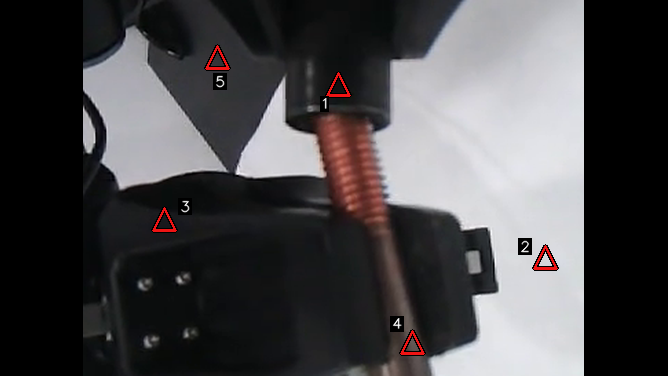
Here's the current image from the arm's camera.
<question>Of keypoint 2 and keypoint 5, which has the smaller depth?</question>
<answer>Keypoint 2 is closer.</answer>
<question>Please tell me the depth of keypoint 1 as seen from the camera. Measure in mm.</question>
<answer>Looks like 102 mm.</answer>
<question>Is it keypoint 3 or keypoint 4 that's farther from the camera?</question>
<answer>That's keypoint 3.</answer>
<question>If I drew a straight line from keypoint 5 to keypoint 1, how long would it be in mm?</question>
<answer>They're about 496 mm apart.</answer>
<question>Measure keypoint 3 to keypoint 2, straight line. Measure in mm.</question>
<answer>Close to 304 mm.</answer>
